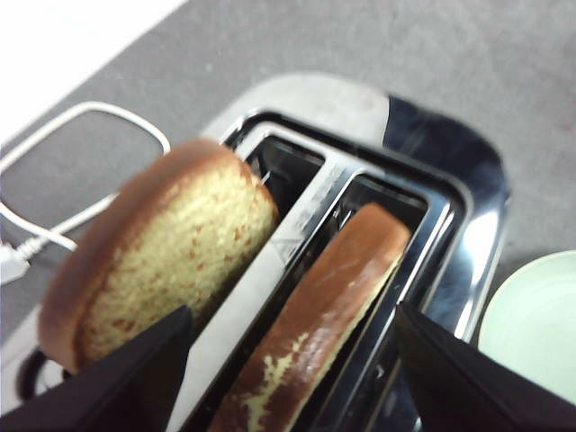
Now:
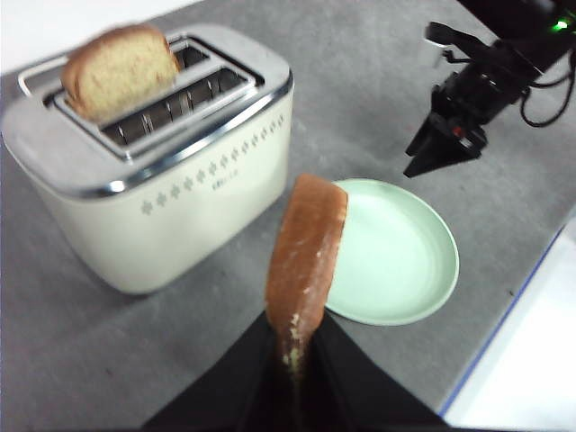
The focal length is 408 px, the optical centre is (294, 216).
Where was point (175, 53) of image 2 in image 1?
[250, 161]
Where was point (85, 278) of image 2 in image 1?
out of view
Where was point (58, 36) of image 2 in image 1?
[27, 99]
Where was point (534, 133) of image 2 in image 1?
out of view
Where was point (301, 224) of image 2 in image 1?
moved
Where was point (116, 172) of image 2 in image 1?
out of view
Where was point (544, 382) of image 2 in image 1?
out of view
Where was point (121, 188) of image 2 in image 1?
out of view
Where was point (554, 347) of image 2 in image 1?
out of view
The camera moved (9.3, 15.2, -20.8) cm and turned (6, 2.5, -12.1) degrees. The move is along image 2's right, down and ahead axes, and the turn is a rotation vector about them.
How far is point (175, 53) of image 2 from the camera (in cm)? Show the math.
In image 1: (250, 161)
Lens distortion: small
Corrected for the turn = (250, 161) rotated by (-6, -2.5, 12.1) degrees = (241, 194)
Shift in y = 194 - 53 = 141 px
Pixels from centre = 194 - 216 = -22 px
Depth = (focal length * move down - pixels from centre * move ahead) / shift = (408 * 15.2 - (-22) * (-20.8)) / 141 = (6201.6 - 457.6) / 141 = 5744 / 141 = 40.7 cm
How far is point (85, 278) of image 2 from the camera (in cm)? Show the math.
In image 1: out of view, so can't triangulate
Depth by eye: about 45.3 cm
